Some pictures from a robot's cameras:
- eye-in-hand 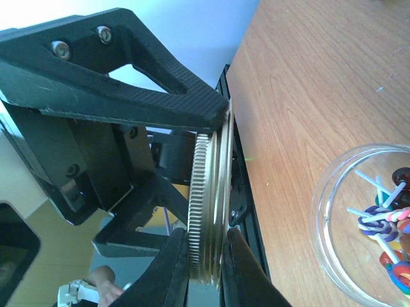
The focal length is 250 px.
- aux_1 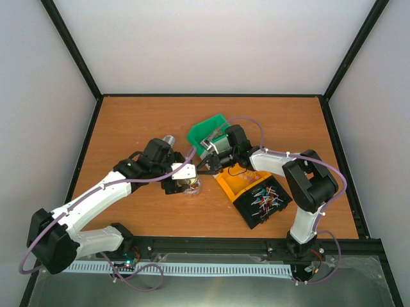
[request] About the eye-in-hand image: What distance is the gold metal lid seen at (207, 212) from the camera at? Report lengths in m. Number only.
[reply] 0.079
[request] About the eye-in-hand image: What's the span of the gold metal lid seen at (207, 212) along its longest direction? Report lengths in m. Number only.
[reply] 0.051
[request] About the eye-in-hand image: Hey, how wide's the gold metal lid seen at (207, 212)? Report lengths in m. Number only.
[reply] 0.012
